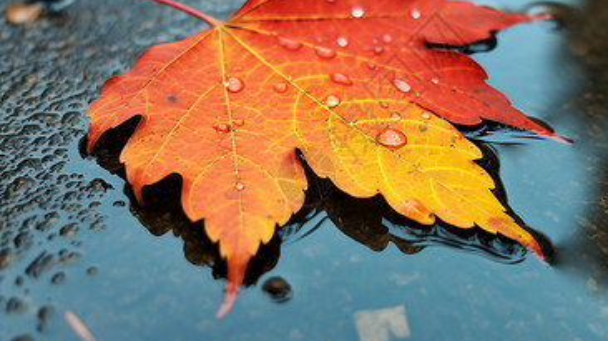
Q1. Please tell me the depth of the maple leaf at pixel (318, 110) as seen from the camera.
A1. 14.2 cm

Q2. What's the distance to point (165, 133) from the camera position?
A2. 13.7 cm

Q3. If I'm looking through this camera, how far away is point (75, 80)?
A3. 16.0 cm

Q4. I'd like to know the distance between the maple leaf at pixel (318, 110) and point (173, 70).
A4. 2.7 cm

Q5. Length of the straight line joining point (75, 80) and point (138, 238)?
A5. 4.1 cm

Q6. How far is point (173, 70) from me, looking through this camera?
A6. 14.5 cm

